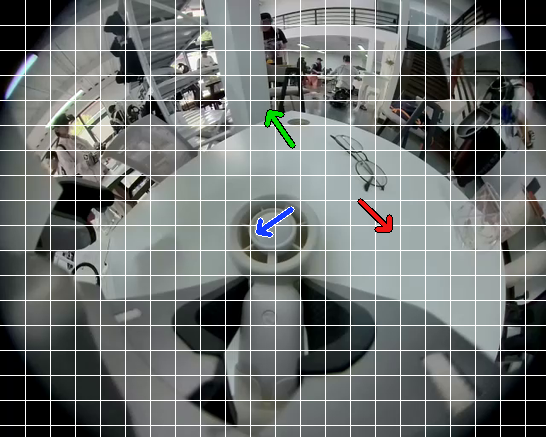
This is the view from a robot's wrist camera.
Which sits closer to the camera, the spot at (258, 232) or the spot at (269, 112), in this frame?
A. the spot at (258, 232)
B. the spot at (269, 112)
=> A.
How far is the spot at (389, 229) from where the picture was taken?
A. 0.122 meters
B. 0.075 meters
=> A.
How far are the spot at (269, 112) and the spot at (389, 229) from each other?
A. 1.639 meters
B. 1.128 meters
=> B.
